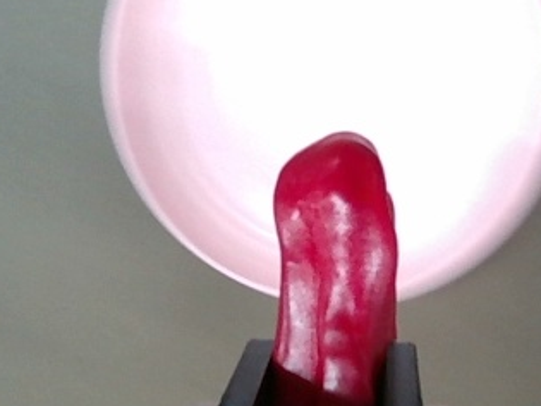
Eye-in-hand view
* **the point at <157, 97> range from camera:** 31 centimetres
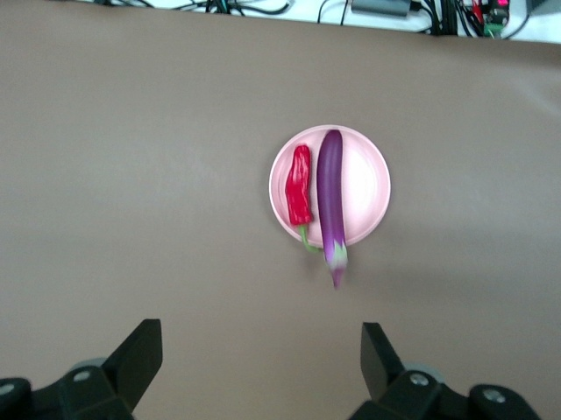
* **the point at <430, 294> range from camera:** 58 centimetres
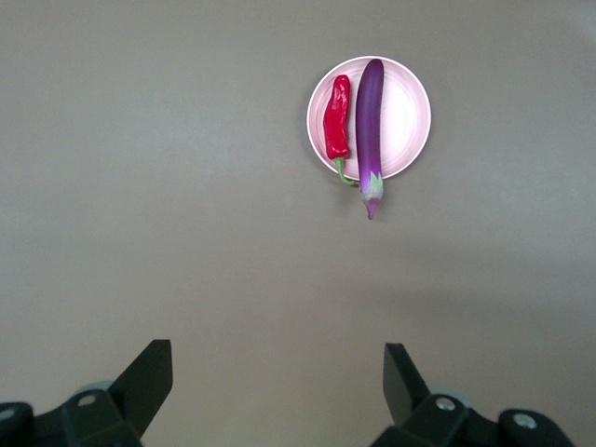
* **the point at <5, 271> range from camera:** 68 centimetres
